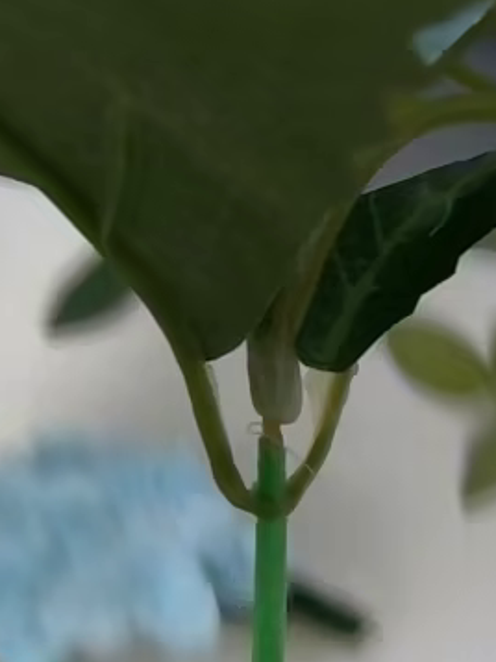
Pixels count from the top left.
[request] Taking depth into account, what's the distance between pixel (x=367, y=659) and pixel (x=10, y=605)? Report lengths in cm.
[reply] 17.0 cm
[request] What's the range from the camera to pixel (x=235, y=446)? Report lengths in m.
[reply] 0.409 m
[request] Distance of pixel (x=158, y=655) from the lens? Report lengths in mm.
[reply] 347 mm
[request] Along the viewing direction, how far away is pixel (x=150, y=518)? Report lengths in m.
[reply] 0.281 m
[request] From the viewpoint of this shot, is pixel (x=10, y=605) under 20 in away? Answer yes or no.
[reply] yes
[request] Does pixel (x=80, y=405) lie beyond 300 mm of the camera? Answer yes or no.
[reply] yes
